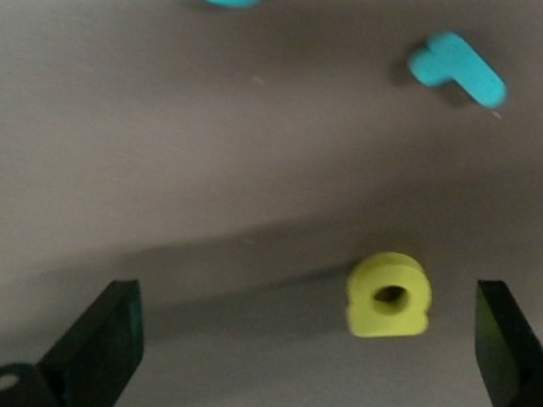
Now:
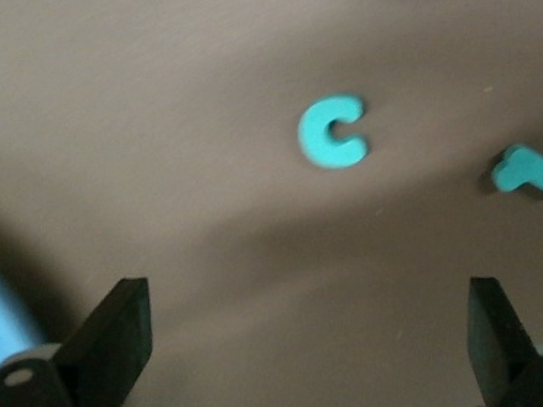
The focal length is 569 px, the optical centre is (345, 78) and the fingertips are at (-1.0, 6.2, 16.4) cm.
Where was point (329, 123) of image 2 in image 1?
out of view
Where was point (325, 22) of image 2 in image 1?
out of view
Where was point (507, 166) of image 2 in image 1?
[429, 53]
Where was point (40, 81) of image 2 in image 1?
out of view
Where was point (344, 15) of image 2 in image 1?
out of view
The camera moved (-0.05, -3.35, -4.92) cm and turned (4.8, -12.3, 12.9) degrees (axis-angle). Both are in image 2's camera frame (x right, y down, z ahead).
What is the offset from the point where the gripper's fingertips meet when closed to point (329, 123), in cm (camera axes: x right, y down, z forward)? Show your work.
In image 1: out of view, so can't triangulate
Depth: about 20.0 cm
Right of the camera = (x - centre x) * depth / focal length = (329 - 345) * 20.0 / 569 = -0.6 cm
Down from the camera = (y - centre y) * depth / focal length = (123 - 78) * 20.0 / 569 = 1.6 cm
From the fingertips = (right, down, depth) - fingertips = (-0.6, 1.6, 20.0) - (-1.0, 6.2, 16.4) = (0.4, -4.6, 3.6) cm
Between the fingers? no
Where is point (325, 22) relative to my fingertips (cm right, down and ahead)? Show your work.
In image 1: out of view, so can't triangulate
Depth: about 19.9 cm
Right of the camera = (x - centre x) * depth / focal length = (325 - 345) * 19.9 / 569 = -0.7 cm
Down from the camera = (y - centre y) * depth / focal length = (22 - 78) * 19.9 / 569 = -2.0 cm
From the fingertips = (right, down, depth) - fingertips = (-0.7, -2.0, 19.9) - (-1.0, 6.2, 16.4) = (0.3, -8.2, 3.5) cm
Between the fingers? no
